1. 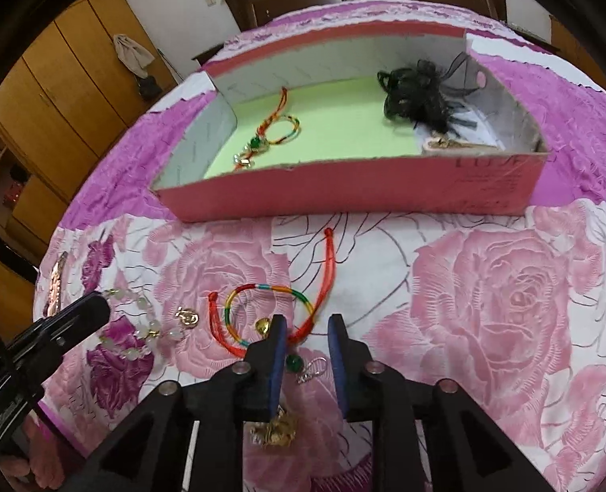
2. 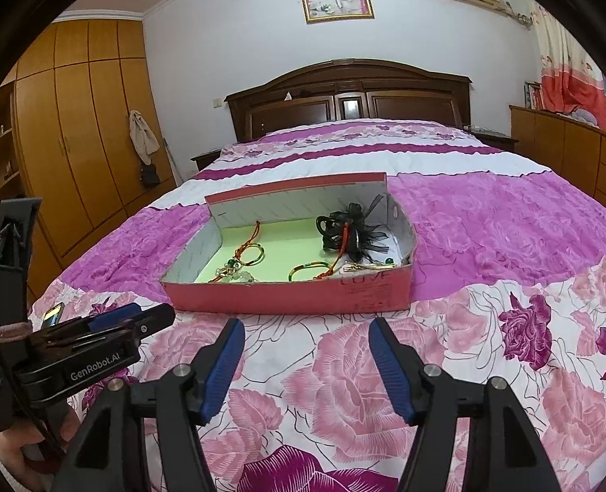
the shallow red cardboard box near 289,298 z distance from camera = 219 mm
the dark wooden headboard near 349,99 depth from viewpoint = 1629 mm
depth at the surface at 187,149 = 2160 mm
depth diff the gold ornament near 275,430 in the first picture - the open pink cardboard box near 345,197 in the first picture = -41 mm
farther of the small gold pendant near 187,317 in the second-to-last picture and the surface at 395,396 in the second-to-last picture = the small gold pendant near 187,317 in the second-to-last picture
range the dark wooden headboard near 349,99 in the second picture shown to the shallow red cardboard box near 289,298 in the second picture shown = 1880 mm
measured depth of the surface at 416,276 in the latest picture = 241 mm
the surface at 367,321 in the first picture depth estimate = 115 mm
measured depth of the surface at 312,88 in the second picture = 1680 mm
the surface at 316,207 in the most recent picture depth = 345 mm
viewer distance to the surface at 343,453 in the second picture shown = 114 mm
